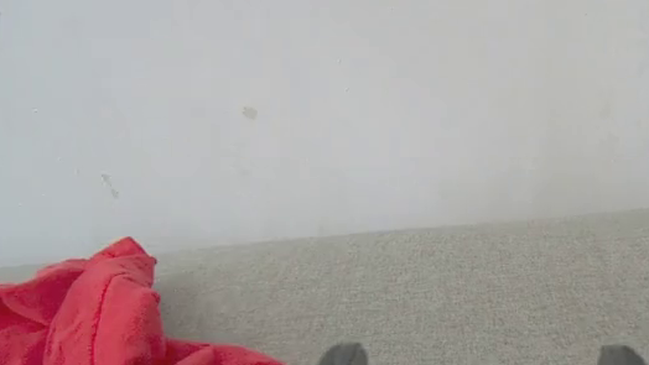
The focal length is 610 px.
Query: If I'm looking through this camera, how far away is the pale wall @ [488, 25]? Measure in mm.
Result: about 437 millimetres
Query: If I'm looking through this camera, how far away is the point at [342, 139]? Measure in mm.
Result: about 493 millimetres
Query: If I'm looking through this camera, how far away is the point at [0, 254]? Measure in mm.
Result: about 591 millimetres
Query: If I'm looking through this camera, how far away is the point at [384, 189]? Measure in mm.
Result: about 505 millimetres
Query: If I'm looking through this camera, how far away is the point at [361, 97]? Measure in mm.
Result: about 476 millimetres
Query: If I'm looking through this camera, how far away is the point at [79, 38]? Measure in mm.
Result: about 493 millimetres
